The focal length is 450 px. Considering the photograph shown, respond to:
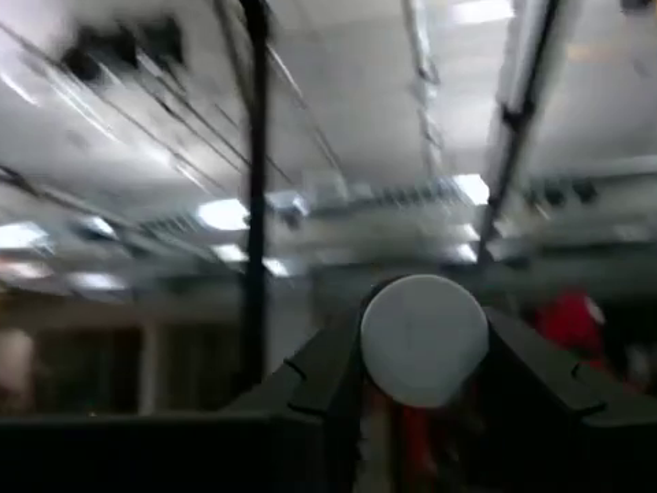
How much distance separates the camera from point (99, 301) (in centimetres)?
388.8

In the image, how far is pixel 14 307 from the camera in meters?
3.928

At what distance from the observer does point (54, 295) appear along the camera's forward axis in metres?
3.931

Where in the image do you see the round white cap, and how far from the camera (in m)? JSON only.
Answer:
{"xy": [422, 315], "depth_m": 0.091}

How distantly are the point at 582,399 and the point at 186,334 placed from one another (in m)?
3.958

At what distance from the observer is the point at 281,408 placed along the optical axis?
60mm

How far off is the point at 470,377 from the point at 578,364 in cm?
2.3

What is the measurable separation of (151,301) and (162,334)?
0.291 m

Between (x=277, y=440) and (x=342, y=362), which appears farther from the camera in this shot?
(x=342, y=362)

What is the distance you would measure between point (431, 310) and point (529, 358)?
0.076 ft

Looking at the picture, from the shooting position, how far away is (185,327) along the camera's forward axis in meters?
3.776

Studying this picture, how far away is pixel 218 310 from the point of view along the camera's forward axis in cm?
377.2

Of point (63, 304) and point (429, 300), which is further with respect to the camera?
point (63, 304)

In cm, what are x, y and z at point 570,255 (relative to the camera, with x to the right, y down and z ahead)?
(184.4, 6.8, 320.4)

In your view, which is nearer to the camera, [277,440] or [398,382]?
[277,440]

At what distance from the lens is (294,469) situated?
4.9 centimetres

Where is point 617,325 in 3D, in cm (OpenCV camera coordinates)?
(215.1, 58.6, 307.1)

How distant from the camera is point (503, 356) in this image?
0.081 m
